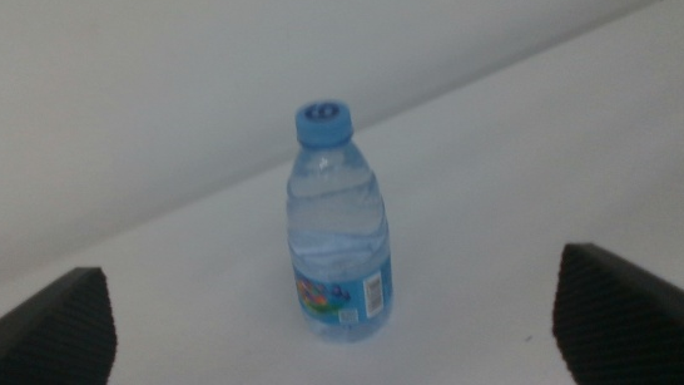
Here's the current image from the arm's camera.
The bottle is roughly 0.060 m across.
